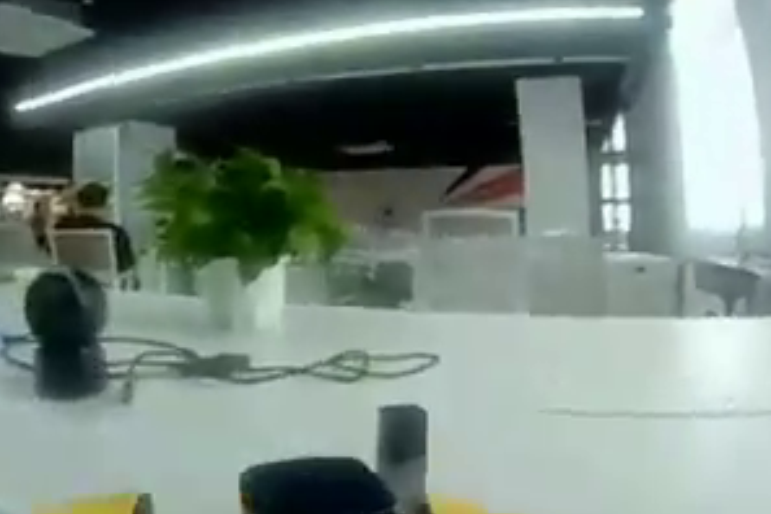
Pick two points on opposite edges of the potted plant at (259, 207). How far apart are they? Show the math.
Real size ≈ 25.4 cm
Edges: (187, 265), (305, 171)
Size in pixels = sqrt((305 - 187)^2 + (265 - 171)^2) = 151 px
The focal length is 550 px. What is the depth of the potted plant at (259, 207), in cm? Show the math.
Depth = focal length * real size / size in pixels = 550 * 25.4 / 151 = 92.5 cm
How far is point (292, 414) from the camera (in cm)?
52.5
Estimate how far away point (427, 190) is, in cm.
531.3
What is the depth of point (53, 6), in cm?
342.2
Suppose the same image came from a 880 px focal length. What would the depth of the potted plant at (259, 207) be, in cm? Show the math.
Depth = focal length * real size / size in pixels = 880 * 25.4 / 151 = 148.0 cm
